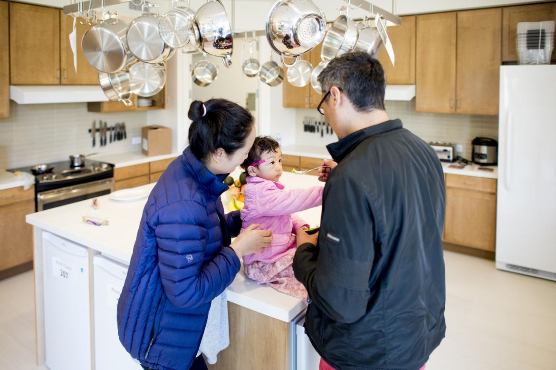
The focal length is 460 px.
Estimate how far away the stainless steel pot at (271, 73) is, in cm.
347.7
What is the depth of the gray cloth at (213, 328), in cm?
177.3
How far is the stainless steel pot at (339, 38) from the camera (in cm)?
222.7
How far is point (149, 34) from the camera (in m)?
2.03
